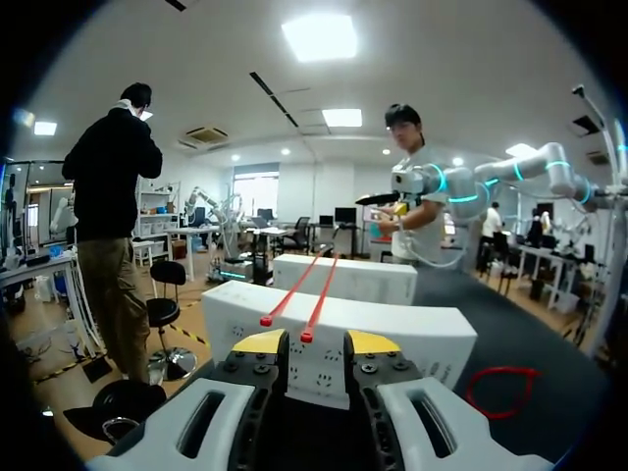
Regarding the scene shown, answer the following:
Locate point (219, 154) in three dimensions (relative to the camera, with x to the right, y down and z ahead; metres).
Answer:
(-2.423, -2.148, 4.333)

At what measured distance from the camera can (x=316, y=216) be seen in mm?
5482

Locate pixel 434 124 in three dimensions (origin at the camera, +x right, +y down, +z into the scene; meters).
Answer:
(1.932, -1.985, 2.673)

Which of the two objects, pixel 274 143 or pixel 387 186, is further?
pixel 387 186

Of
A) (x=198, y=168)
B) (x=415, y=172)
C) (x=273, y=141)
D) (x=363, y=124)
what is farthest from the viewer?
(x=198, y=168)

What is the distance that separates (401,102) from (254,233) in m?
2.688

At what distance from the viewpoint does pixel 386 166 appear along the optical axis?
16.199ft

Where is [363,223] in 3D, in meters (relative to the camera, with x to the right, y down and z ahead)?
(1.107, -0.478, 5.050)

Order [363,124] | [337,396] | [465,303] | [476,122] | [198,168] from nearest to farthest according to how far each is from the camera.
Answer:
1. [337,396]
2. [465,303]
3. [476,122]
4. [363,124]
5. [198,168]

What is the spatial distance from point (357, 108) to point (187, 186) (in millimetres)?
4287

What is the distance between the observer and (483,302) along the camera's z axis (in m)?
0.429

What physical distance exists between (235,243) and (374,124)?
9.896ft

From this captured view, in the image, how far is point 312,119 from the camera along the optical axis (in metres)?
3.051

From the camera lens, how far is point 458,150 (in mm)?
3344

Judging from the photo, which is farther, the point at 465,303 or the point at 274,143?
the point at 274,143

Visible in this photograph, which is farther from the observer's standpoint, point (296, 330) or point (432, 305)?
point (432, 305)

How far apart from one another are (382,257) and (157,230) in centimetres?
437.3

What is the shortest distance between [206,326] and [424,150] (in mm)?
1141

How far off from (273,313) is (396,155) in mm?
5128

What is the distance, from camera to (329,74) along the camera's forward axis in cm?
180.3

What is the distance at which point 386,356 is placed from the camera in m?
0.078

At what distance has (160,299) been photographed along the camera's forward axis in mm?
1039

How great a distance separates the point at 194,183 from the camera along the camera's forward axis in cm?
457.3
